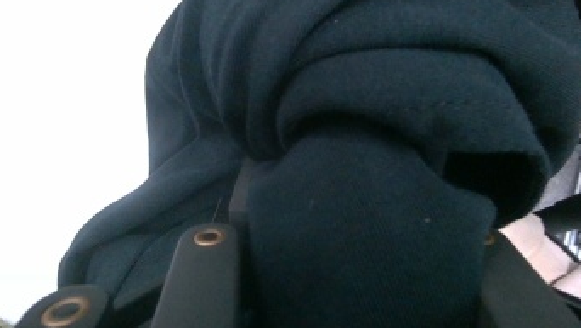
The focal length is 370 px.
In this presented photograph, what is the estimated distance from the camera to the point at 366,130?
6.8cm

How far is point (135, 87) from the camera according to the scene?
0.911 ft

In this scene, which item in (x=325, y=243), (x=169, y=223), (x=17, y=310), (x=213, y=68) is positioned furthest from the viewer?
(x=17, y=310)

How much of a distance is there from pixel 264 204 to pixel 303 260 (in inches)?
0.55

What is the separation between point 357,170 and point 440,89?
2.0 centimetres

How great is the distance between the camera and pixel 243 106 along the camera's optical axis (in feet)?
0.275

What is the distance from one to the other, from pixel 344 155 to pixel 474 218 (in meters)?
0.026

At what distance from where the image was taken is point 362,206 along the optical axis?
64 millimetres

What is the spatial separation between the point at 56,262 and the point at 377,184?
25.0 cm

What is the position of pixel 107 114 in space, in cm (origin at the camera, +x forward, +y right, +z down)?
(26.8, -13.4, -3.6)

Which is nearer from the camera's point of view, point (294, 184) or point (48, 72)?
point (294, 184)

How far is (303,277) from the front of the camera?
66mm

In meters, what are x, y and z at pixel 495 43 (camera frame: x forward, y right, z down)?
(0.066, 0.037, -0.022)

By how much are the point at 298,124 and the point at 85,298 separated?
0.049m

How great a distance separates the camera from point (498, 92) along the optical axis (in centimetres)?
6.4

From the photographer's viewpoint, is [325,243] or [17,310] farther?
[17,310]

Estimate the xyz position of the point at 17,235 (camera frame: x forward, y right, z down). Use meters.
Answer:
(0.236, -0.177, 0.046)

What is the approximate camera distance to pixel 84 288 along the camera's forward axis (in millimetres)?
65

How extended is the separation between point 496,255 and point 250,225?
0.049 metres

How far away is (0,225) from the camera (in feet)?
0.771

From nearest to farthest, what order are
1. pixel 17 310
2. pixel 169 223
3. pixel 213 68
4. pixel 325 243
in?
pixel 325 243, pixel 213 68, pixel 169 223, pixel 17 310

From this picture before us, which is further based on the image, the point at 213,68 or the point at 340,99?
the point at 213,68

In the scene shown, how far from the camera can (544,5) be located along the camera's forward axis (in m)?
0.075
